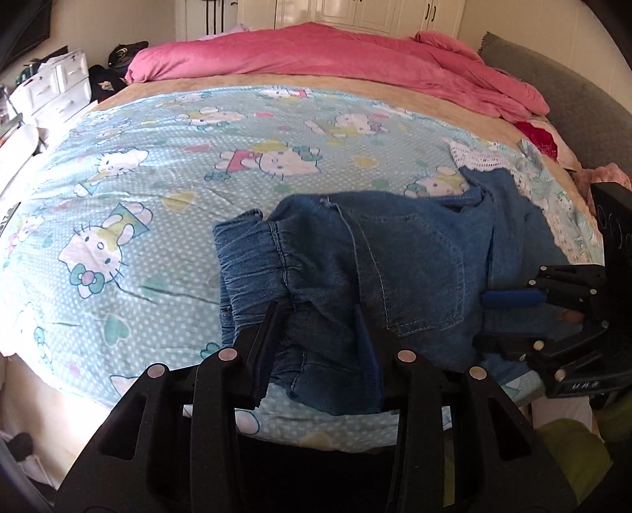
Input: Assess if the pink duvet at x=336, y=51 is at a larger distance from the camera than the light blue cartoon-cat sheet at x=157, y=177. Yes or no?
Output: Yes.
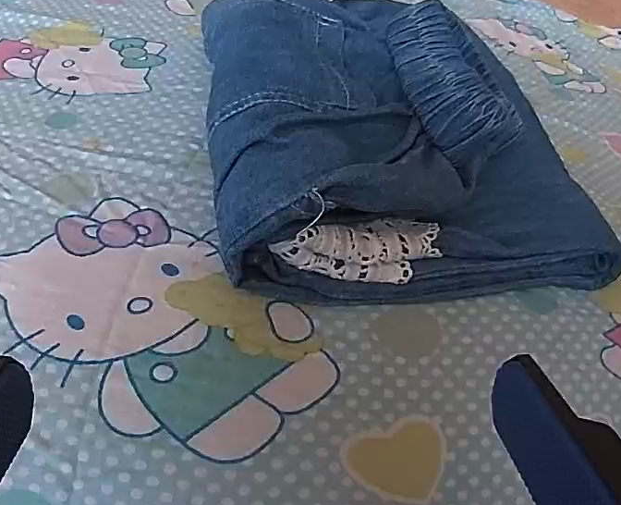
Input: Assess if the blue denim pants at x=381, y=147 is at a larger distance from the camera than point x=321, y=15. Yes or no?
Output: No.
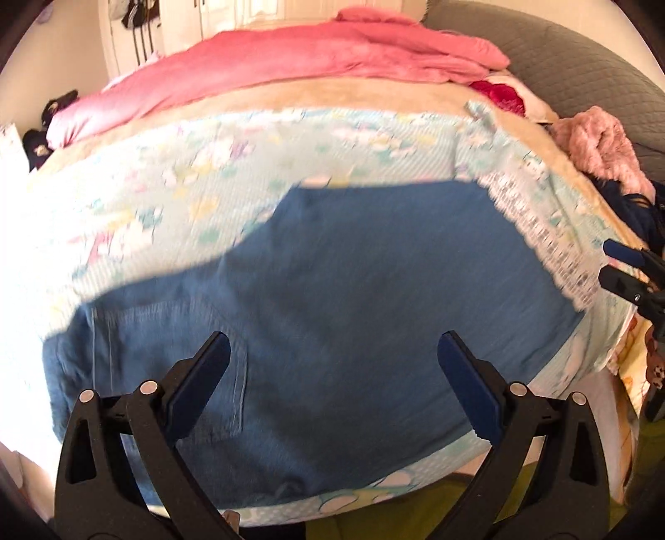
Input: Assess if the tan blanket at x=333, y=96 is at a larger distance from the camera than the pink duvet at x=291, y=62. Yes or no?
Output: No.
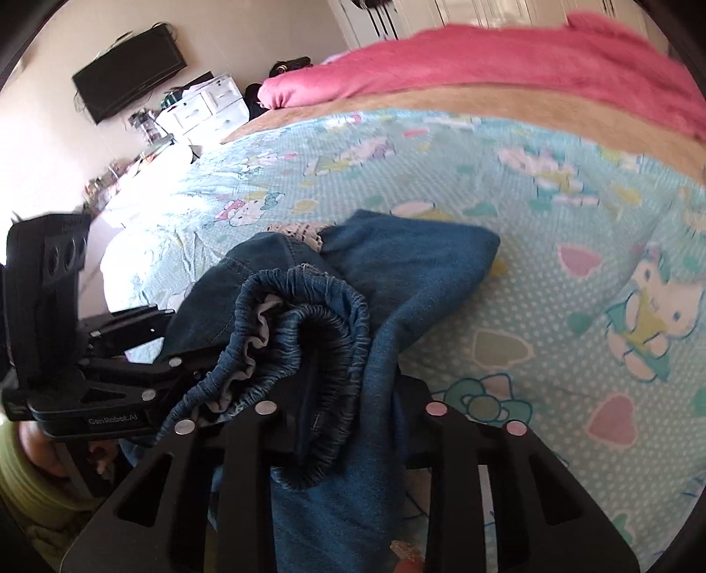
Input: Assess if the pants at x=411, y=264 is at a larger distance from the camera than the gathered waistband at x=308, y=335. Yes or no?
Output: Yes.
